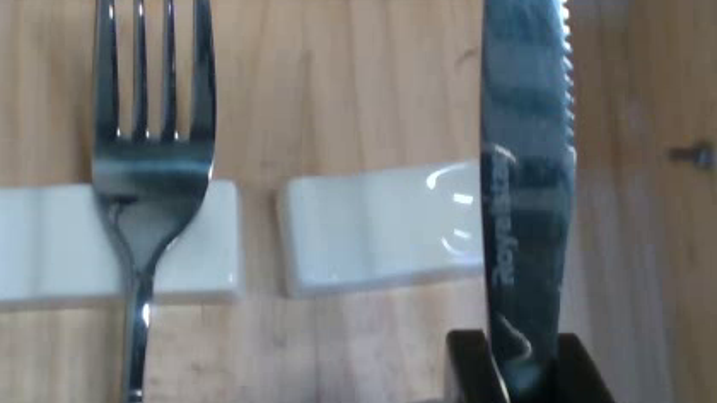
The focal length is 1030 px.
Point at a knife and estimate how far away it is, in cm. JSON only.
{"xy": [528, 122], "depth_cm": 16.6}
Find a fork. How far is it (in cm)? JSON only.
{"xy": [151, 156], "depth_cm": 27.5}
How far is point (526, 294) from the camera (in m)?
0.171
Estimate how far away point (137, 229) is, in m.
0.273
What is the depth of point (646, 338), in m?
0.300
